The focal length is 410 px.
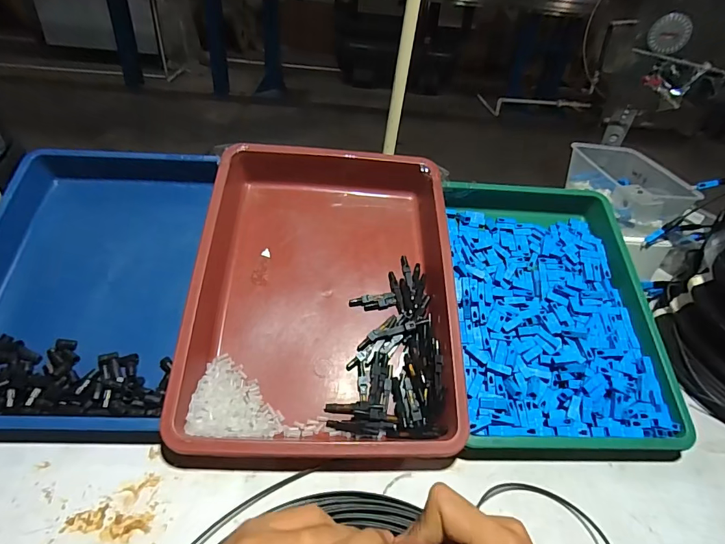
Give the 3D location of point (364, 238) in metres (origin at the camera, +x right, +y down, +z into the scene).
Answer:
(0.003, -0.042, 0.521)

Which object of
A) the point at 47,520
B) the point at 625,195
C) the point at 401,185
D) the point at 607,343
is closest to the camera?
the point at 47,520

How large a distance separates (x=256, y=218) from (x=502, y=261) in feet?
1.01

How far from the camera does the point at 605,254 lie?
20.31 inches

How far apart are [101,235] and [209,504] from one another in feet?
1.05

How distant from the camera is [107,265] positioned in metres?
0.46

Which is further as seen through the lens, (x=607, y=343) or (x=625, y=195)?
(x=625, y=195)

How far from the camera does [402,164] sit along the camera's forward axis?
52.8 cm

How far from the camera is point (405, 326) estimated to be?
437 mm

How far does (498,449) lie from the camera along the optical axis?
384mm

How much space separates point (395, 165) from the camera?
20.96 inches

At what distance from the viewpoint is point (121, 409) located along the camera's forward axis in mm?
377

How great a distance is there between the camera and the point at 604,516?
359mm

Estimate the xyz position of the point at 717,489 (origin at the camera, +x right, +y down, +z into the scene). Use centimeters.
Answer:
(33.4, 20.4, 38.6)

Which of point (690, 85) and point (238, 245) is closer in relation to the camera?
point (238, 245)

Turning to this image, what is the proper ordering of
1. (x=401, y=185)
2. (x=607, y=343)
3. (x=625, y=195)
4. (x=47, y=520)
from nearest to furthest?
(x=47, y=520)
(x=607, y=343)
(x=401, y=185)
(x=625, y=195)

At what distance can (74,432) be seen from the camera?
0.37 m

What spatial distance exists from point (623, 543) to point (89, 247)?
595 mm

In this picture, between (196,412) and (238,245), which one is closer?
(196,412)

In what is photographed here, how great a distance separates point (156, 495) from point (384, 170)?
1.392ft

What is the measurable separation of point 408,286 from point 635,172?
450mm

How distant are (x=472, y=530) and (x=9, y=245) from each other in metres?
0.53

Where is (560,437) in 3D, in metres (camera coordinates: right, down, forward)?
(0.186, 0.156, 0.387)
